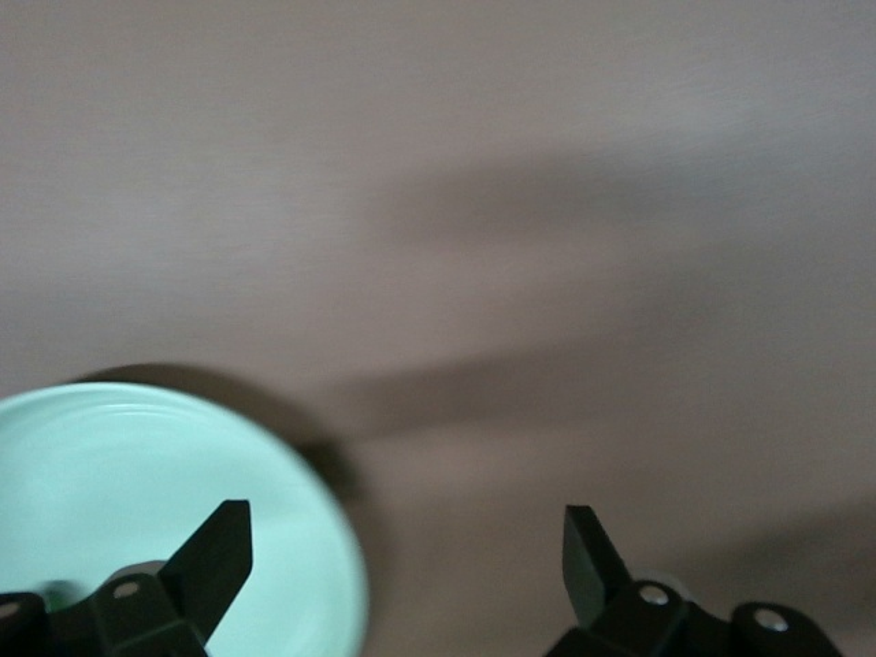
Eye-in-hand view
1. Distance from the end of the fingers to the pale mint-green plate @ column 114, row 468, please. Use mm. Just the number.
154
